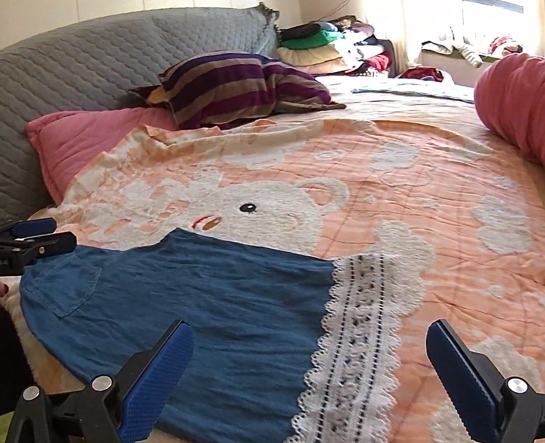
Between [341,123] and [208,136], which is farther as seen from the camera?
[208,136]

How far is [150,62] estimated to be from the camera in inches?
39.38

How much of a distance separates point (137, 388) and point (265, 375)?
153mm

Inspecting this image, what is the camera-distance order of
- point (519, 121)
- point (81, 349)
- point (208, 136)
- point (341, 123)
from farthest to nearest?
point (208, 136)
point (341, 123)
point (519, 121)
point (81, 349)

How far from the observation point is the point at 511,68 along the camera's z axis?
44.0 cm

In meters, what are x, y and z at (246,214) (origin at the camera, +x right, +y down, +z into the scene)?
(-0.039, -0.010, 0.437)

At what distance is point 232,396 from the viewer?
0.186m

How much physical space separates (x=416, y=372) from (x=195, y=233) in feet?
1.013

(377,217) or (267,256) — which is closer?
(267,256)

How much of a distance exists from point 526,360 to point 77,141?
3.338 ft

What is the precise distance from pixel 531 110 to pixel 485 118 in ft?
0.784

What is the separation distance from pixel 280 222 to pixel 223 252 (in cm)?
10.1

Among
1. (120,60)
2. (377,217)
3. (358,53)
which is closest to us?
(377,217)

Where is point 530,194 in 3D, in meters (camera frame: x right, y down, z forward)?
(0.441, -0.059, 0.352)

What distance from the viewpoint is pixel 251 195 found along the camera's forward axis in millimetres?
485

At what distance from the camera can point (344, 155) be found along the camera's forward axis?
571mm

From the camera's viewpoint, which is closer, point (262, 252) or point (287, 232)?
point (262, 252)

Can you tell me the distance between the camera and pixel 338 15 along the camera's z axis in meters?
2.184

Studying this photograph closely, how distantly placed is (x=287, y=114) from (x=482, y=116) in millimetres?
614

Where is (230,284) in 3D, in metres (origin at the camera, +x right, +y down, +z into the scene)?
(-0.045, 0.066, 0.298)

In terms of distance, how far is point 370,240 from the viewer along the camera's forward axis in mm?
339

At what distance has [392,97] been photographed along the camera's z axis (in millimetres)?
1036

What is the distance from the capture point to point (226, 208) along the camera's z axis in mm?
467
